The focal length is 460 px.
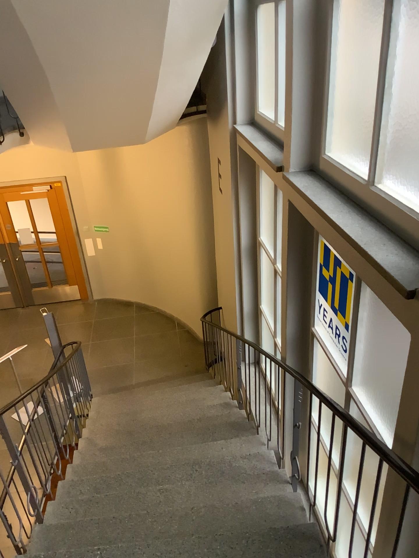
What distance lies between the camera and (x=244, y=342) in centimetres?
439

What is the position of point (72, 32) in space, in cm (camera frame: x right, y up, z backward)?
(-76, 133, -257)

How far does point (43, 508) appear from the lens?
301 centimetres

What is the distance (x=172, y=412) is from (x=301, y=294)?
225 centimetres

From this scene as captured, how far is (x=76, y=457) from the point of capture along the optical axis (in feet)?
12.5

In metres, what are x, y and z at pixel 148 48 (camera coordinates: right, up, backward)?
(-0.37, 1.40, -2.88)

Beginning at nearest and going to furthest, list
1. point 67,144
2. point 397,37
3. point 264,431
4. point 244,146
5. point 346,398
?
point 397,37 → point 346,398 → point 264,431 → point 244,146 → point 67,144

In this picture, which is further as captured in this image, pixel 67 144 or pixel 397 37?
pixel 67 144

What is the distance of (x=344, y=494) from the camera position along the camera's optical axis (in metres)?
2.25

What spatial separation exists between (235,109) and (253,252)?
1.42 m

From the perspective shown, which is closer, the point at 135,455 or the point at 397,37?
the point at 397,37

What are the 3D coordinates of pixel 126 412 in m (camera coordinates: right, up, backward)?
(-0.87, -1.48, -4.92)

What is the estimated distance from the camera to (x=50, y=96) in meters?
3.38

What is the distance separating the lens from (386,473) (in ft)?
6.45

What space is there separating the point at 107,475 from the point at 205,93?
375 centimetres

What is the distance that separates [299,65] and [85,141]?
103 inches

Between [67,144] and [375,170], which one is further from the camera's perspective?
[67,144]

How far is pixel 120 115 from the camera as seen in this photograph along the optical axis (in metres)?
3.93

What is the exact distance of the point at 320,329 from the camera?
3082 millimetres

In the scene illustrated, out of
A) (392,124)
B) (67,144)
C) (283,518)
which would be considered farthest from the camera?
(67,144)

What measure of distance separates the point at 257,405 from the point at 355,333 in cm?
175

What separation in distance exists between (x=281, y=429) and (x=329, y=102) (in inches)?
83.5

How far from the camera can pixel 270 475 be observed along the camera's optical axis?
314 centimetres
